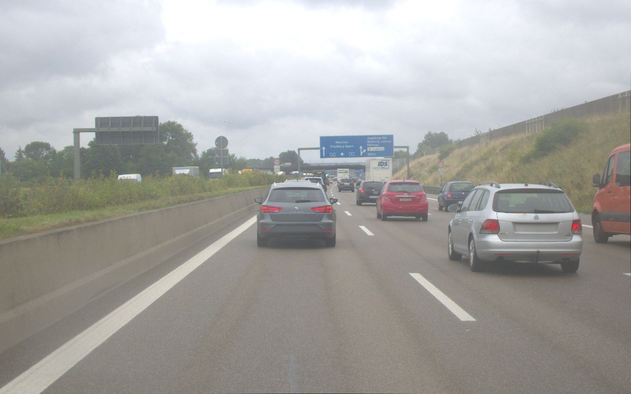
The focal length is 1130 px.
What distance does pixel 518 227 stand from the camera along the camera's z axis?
1651 cm

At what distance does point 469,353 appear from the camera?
987cm

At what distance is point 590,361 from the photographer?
9.59m

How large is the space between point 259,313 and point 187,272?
18.7 feet

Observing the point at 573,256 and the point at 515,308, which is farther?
the point at 573,256

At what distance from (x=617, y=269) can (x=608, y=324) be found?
24.7 ft

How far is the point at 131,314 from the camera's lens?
40.7 feet

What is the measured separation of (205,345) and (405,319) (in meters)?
2.85

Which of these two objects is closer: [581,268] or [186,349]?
[186,349]

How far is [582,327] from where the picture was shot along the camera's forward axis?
1172 centimetres

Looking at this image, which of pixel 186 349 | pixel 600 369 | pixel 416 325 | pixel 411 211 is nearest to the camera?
pixel 600 369

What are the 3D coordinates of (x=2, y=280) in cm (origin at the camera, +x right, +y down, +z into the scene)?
(-268, 75, 970)

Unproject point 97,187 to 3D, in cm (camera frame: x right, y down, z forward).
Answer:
(-485, -11, 2529)

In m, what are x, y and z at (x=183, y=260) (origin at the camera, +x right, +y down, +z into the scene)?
(-2.35, 1.21, 20.39)

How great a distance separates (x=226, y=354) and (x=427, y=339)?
2.11 metres

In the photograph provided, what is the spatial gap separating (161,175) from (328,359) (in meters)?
29.9

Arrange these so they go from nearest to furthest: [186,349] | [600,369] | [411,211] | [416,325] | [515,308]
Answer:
[600,369]
[186,349]
[416,325]
[515,308]
[411,211]

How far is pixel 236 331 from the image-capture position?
11.0m

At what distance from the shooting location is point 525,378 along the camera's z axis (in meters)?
8.75

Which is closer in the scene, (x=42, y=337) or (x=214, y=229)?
(x=42, y=337)

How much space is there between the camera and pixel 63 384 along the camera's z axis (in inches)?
328

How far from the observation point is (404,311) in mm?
12907

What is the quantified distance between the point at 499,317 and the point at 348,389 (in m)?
4.81
